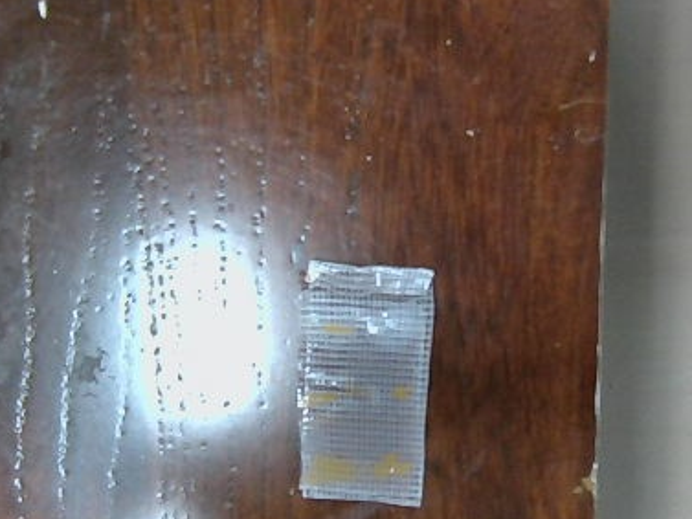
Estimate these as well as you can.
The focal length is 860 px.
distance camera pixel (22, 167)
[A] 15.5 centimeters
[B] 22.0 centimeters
[B] 22.0 centimeters
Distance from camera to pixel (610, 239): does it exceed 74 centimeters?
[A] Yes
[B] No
[B] No
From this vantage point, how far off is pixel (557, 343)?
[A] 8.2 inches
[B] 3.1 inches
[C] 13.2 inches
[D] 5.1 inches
[A] 8.2 inches
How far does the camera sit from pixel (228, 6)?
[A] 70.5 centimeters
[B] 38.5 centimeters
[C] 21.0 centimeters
[C] 21.0 centimeters
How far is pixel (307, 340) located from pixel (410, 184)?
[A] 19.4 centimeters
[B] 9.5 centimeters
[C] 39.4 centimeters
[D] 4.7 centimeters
[D] 4.7 centimeters
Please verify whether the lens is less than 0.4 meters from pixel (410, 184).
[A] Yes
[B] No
[A] Yes
